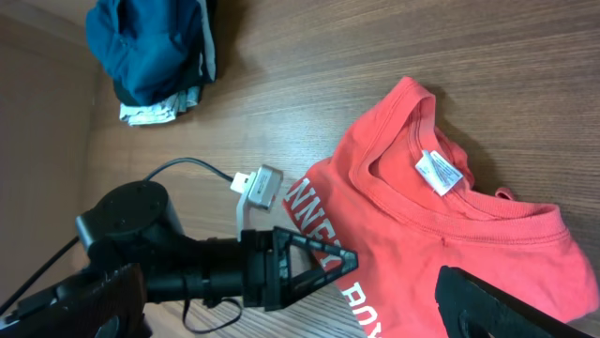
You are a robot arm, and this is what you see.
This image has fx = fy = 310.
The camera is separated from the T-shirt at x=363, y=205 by 31 cm.
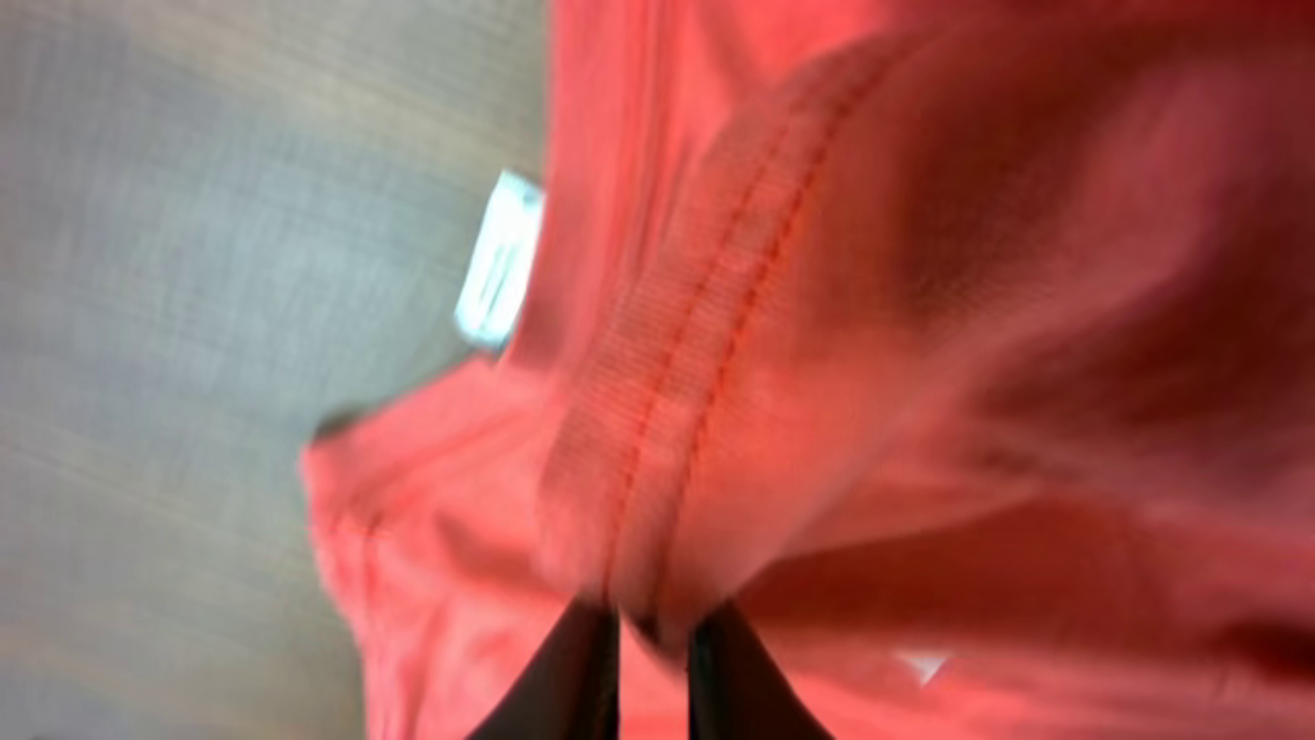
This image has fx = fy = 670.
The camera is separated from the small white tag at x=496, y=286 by 15 cm.
